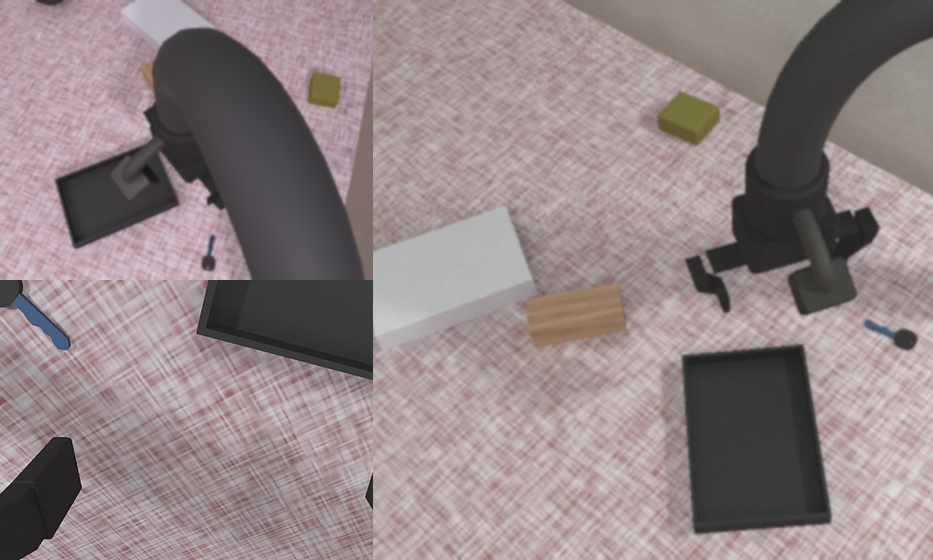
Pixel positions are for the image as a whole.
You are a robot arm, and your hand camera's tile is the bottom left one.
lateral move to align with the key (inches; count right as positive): -3.7
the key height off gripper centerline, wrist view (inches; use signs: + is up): +1.7
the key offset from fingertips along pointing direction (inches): 2.6
